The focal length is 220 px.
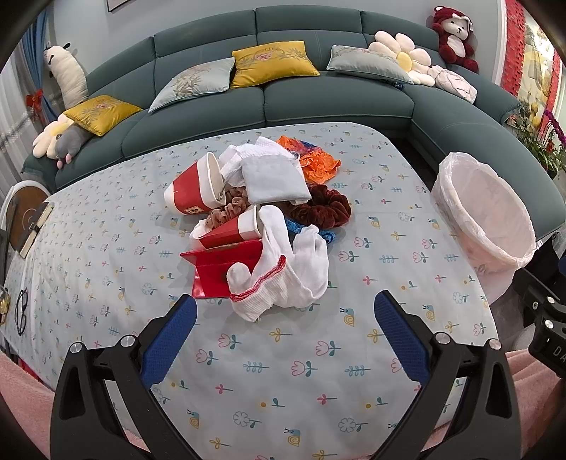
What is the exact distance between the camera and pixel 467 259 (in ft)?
0.717

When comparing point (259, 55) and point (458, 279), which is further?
point (259, 55)

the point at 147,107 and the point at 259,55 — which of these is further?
the point at 147,107

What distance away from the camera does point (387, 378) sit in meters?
0.156

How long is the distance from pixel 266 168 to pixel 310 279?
0.151 m

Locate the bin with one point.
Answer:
(485,212)

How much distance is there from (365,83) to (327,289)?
0.994m

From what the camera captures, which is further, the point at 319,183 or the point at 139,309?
the point at 319,183

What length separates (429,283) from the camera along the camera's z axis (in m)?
0.211

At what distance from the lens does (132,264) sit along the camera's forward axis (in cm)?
26.0

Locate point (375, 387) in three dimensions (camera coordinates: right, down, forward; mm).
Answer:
(87, 148, 152)

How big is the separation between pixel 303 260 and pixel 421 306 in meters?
0.145

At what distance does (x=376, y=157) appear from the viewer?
0.366 metres

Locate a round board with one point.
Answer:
[28, 212]

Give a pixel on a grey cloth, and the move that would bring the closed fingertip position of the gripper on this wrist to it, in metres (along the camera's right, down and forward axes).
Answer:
[272, 179], offset (-0.013, -0.096, 0.127)

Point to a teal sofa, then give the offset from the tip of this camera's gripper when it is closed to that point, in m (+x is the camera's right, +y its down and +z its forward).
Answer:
(318,99), offset (0.144, -0.567, 0.636)

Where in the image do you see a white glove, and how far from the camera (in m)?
(287, 272), 0.193 m

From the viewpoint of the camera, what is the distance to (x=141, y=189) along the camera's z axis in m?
0.371

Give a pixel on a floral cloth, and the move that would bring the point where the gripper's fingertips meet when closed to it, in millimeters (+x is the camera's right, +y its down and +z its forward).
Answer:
(318, 354), offset (34, 83, 51)

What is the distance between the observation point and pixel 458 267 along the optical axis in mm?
215

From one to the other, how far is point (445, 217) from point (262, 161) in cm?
28.6

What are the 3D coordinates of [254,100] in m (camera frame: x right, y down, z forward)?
(-0.120, -0.539, 0.787)

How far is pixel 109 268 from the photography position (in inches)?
10.12
